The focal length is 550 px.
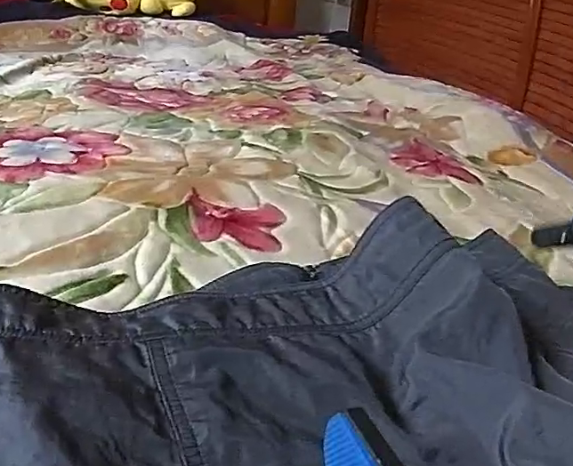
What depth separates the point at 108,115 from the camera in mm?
741

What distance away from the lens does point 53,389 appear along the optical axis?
8.74 inches

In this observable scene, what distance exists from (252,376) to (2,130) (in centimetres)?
53.5

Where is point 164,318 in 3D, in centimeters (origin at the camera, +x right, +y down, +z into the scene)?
(-6.5, 4.6, 28.8)

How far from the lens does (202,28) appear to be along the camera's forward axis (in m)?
1.444

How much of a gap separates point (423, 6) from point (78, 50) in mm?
943

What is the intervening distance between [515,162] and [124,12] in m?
1.111

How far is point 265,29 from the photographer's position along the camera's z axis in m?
1.665

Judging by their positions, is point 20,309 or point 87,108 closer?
point 20,309

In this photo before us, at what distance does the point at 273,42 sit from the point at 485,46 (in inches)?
24.03

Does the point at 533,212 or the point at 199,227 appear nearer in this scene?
the point at 199,227

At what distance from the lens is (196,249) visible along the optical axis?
0.439 meters

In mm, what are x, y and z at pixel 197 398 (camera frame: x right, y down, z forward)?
(-39, 75, 240)

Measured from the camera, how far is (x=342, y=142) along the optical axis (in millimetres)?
774

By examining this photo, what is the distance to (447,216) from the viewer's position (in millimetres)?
614

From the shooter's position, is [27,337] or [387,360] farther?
[387,360]

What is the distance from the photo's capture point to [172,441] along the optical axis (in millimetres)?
215
